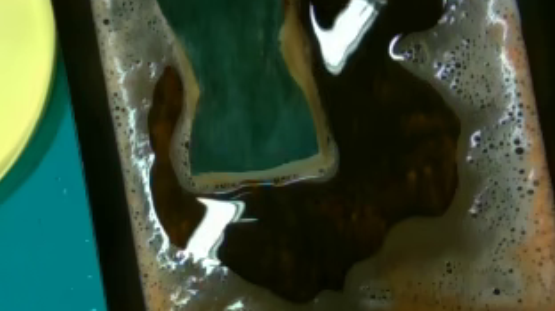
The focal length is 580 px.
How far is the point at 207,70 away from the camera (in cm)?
24.1

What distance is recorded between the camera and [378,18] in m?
0.257

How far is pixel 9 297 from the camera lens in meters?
0.270

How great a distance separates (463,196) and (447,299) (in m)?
0.043

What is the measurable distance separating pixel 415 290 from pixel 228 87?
0.374ft

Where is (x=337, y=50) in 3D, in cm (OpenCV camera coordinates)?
(2.3, -4.4, 25.8)

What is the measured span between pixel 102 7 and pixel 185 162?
0.083m

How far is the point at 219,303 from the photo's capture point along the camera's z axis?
255mm

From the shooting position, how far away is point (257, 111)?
0.778 feet

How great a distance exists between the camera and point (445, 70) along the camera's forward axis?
254mm

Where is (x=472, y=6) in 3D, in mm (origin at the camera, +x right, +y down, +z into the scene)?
(75, -58, 254)

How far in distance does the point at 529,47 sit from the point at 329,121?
80 mm

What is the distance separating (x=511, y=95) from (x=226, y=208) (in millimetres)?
122

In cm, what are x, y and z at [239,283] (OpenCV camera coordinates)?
(-1.7, 5.7, 25.5)

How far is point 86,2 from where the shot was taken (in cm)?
26.1

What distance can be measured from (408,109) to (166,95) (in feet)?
0.340

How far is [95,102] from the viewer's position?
251 mm

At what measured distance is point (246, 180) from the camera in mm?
247
